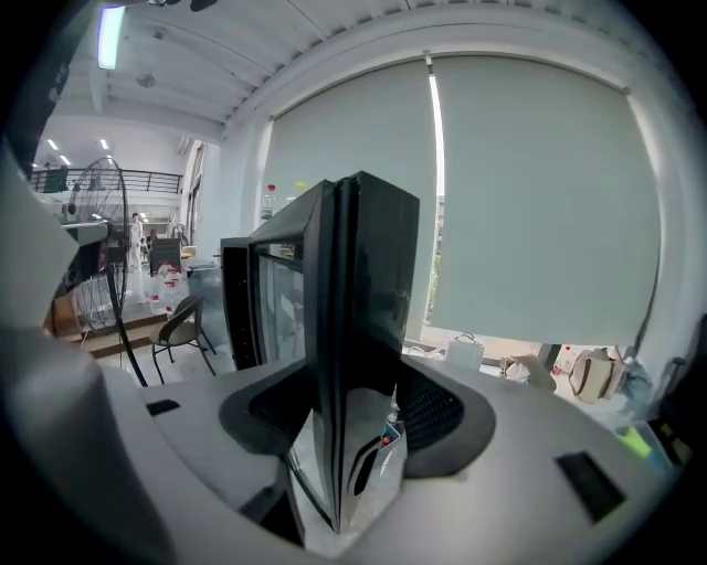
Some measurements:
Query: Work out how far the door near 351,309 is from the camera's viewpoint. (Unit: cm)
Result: 7.4 cm.
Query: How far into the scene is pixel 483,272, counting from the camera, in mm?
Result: Estimated at 755 mm.
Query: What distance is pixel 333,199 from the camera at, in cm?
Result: Close to 7.1 cm.
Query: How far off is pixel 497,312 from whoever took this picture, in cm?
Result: Roughly 73.1 cm.
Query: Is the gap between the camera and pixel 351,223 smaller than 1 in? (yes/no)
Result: no
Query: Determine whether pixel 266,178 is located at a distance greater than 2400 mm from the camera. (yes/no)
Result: no
